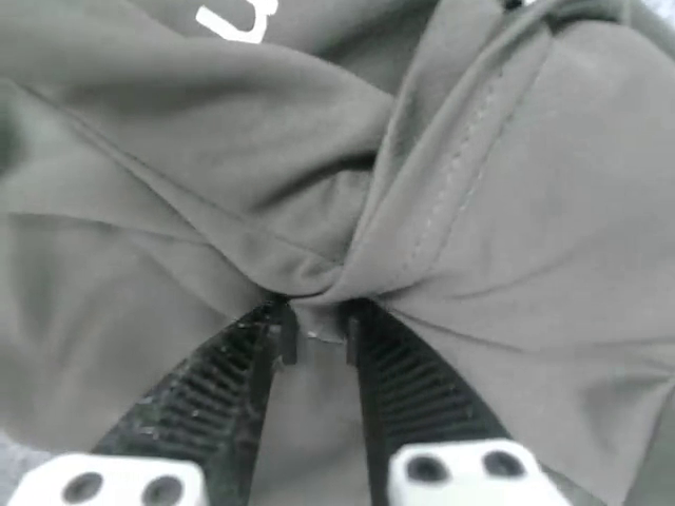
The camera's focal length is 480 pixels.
The spot at column 201, row 384 sits 9.7 cm from the camera.
The distance separating the spot at column 478, row 199 and the spot at column 201, row 384 is roughly 7.2 cm.
The depth at the spot at column 534, row 168 is 10.7 cm.
The estimated depth of the spot at column 518, row 338 from the camera is 12.2 cm.
Between the spot at column 534, row 168 and the spot at column 408, row 128, the distance is 3.0 cm.
Of the spot at column 17, row 446 and the spot at column 408, row 128, the one with the larger depth is the spot at column 17, row 446.
The distance between the lens and the spot at column 657, row 294 is 11.3 cm.
The camera is separated from the spot at column 478, row 199 by 10.9 cm.
